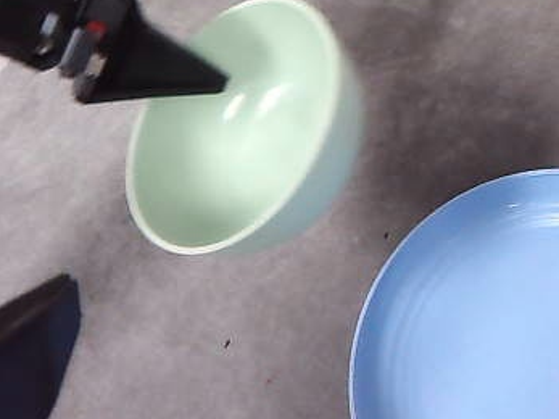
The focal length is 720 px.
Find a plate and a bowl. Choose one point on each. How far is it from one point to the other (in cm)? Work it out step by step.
Plate: pixel (558, 350), depth ≈ 35.6 cm
Bowl: pixel (253, 142), depth ≈ 41.9 cm
Difference across the image ≈ 18.6 cm
Depth difference = 41.9 − 35.6 = 6.3 cm
Distance = √(difference across the image² + depth difference²) = √(18.6² + 6.3²) = 19.6 cm
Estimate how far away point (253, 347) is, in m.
0.445
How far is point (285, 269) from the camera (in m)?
0.466
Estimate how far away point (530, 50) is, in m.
0.471
